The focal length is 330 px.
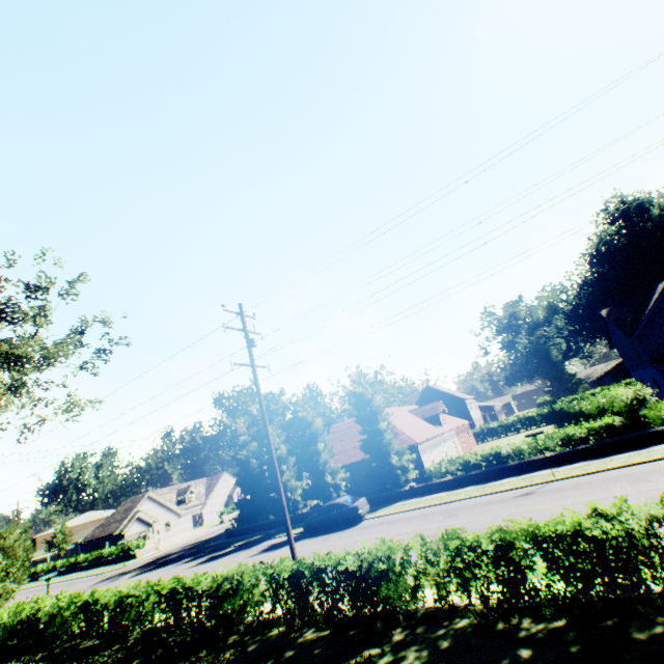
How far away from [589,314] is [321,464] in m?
47.2

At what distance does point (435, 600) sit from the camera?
321 inches

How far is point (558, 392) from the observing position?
75.1 m

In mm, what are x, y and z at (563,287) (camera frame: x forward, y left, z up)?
(76062, -53125, 10102)

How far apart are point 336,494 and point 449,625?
20.8 m

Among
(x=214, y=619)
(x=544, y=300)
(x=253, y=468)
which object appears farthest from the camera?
(x=544, y=300)

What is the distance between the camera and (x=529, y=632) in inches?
271

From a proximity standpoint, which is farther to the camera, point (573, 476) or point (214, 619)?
point (573, 476)

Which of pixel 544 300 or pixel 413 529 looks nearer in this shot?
pixel 413 529

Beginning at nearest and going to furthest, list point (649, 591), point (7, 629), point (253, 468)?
point (649, 591)
point (7, 629)
point (253, 468)

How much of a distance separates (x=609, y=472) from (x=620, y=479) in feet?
5.95

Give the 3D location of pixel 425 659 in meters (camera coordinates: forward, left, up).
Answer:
(7.03, -1.99, -6.93)

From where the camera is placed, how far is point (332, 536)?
2033cm

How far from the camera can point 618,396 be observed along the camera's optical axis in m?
21.6

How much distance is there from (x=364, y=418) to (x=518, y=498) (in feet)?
42.1

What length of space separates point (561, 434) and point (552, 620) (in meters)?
16.9

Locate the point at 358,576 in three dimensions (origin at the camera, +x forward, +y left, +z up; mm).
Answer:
(9070, -723, -6675)

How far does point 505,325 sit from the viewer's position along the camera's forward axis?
260ft

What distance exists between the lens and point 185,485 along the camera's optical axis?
6278 centimetres

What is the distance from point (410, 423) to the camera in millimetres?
34969

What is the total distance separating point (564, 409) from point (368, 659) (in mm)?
42385

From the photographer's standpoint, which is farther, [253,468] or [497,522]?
[253,468]

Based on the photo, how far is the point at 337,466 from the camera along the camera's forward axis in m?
29.2
